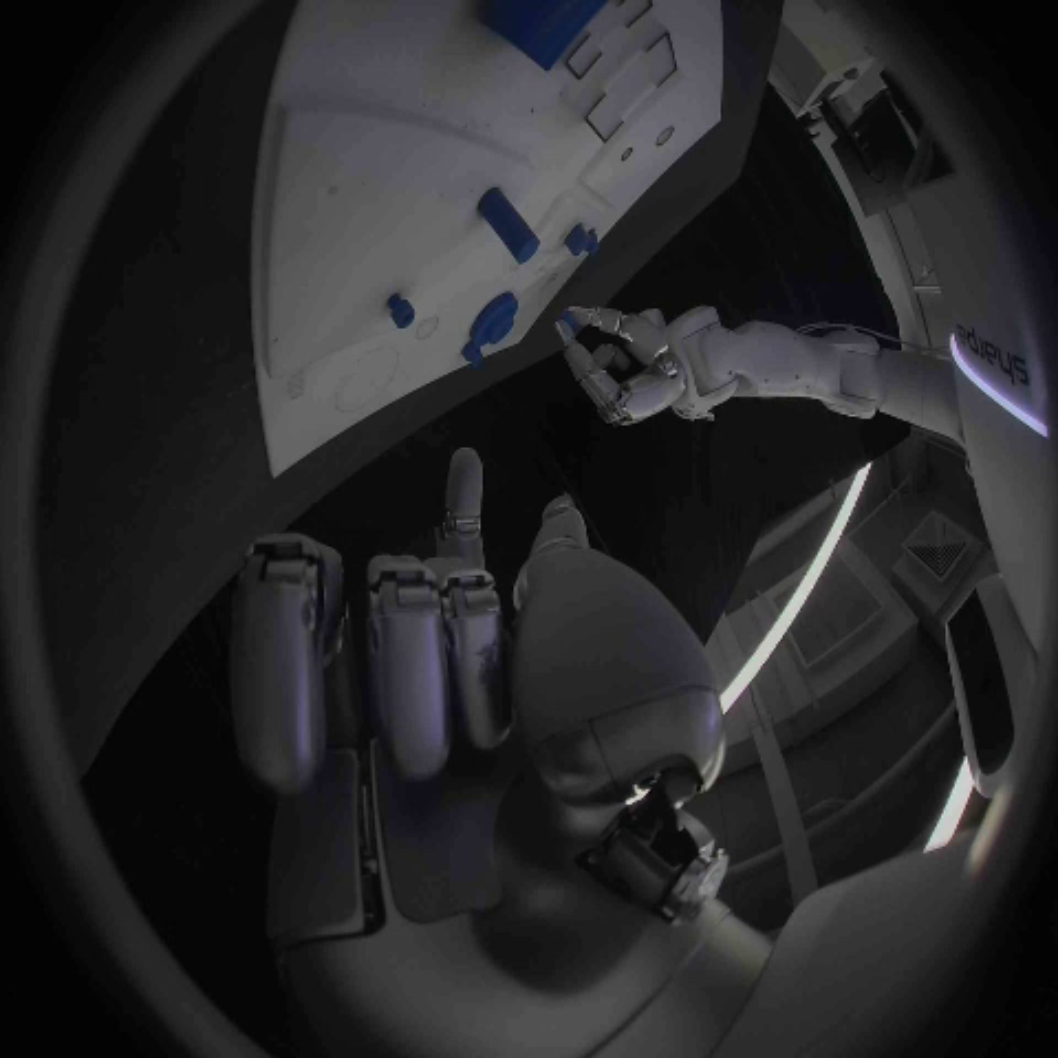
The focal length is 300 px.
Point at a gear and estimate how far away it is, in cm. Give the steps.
Location: (492, 329)
Opposite edges: (463, 352), (516, 299)
Span in pixels = √((516 − 463)² + (352 − 299)²) = 75 px
True span ≈ 7.4 cm
Depth = focal length × true span ÷ span in pixels = 300 × 7.4 ÷ 75 = 29.6 cm
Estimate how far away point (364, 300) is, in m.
0.125
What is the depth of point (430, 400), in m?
0.366
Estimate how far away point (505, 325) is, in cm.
29.3
